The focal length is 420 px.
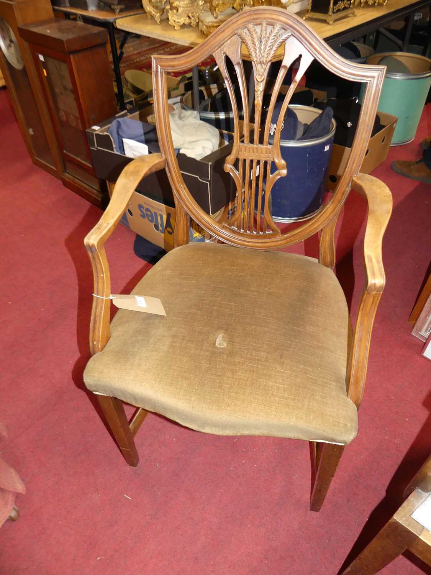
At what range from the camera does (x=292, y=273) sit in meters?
1.02

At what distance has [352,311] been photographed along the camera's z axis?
1632 mm

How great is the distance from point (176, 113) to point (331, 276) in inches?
42.8

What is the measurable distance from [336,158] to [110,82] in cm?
115

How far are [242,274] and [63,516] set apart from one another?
791mm

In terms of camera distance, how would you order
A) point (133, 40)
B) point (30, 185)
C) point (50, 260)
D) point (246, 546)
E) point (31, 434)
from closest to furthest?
1. point (246, 546)
2. point (31, 434)
3. point (50, 260)
4. point (30, 185)
5. point (133, 40)

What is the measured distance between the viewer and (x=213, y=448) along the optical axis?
1253 mm

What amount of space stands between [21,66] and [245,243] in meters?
1.71

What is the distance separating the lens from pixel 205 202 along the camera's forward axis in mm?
1547

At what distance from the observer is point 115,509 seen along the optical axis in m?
1.13

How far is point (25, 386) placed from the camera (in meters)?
1.41

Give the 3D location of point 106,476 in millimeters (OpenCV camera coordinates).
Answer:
(-307, 531, 1193)

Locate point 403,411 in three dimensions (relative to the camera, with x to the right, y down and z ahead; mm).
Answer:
(588, 388, 1328)

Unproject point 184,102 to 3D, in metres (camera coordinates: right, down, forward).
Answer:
(-0.15, -0.87, 1.99)

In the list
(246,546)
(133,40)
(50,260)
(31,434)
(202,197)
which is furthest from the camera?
(133,40)

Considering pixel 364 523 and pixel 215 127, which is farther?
pixel 215 127

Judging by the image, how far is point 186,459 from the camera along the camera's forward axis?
48.4 inches

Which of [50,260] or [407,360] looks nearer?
[407,360]

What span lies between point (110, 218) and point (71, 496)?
782mm

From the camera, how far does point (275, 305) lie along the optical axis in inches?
37.1

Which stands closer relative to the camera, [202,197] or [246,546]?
[246,546]

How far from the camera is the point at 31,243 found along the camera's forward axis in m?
1.99

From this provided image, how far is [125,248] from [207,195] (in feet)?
1.94
